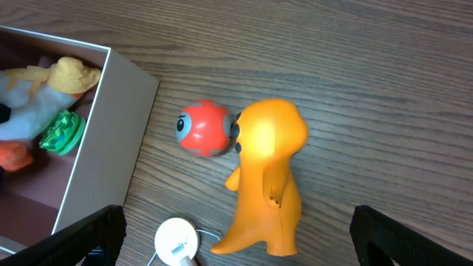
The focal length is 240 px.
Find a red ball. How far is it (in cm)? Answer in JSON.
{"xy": [204, 120], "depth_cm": 22.6}
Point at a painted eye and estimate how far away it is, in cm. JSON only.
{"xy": [185, 121], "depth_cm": 22.8}
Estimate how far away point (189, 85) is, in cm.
29.3
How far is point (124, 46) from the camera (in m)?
0.32
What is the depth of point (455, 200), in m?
0.23
